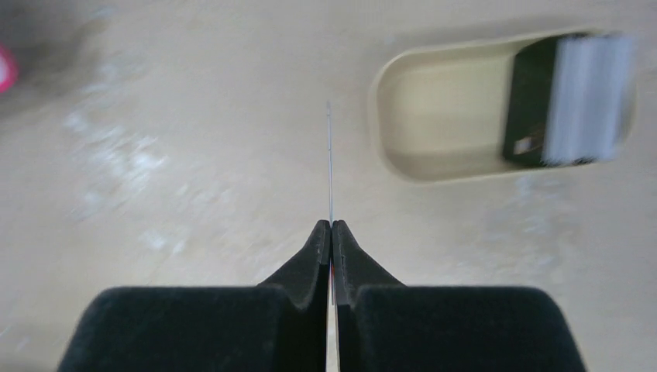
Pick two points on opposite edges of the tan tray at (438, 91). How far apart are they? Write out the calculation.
Physical size ≈ 11.3 cm
Edges: (463, 43), (478, 175)
Size in pixels = √((478 − 463)² + (175 − 43)²) = 133 px
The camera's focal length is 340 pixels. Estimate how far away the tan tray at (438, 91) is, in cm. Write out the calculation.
Depth = focal length × physical size ÷ size in pixels = 340 × 11.3 ÷ 133 = 28.9 cm
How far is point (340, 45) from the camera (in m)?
0.290
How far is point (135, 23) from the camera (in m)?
0.297
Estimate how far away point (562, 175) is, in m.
0.291
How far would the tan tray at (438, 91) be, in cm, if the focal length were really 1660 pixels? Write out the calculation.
Depth = focal length × physical size ÷ size in pixels = 1660 × 11.3 ÷ 133 = 141.0 cm
